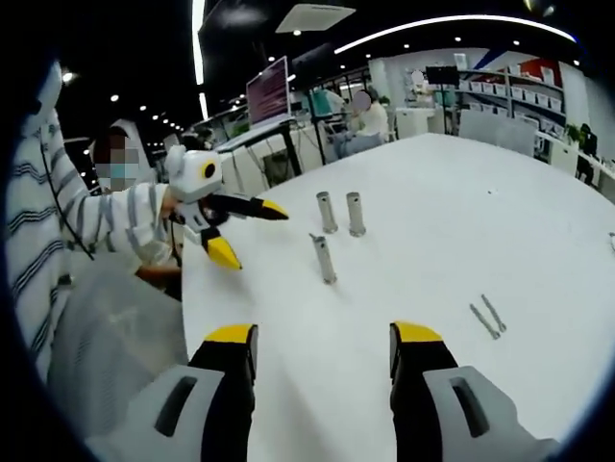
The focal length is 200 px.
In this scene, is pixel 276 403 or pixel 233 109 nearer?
pixel 276 403

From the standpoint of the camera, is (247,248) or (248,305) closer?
(248,305)

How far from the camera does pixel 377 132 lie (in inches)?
74.65

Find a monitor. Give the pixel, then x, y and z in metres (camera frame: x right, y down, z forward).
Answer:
(270, 90), at (-0.176, -0.540, 0.610)

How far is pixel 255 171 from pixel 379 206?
2.845 ft

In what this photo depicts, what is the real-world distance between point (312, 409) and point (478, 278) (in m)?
0.224

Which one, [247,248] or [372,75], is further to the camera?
[372,75]

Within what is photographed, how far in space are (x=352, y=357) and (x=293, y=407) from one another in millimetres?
71

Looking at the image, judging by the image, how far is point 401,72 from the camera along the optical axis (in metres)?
3.659

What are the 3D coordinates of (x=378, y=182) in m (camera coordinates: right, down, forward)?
(0.142, -0.124, 0.453)

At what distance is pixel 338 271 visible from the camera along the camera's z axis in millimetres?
255

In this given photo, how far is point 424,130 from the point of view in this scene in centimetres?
275.7

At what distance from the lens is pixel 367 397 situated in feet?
0.410

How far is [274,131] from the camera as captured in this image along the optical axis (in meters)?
0.603

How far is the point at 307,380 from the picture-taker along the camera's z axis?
149 mm

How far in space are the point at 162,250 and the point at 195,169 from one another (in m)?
0.684

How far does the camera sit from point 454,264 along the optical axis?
0.212 metres

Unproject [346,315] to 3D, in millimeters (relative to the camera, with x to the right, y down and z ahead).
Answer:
(30, 83, 200)

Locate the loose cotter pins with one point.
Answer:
[494,313]
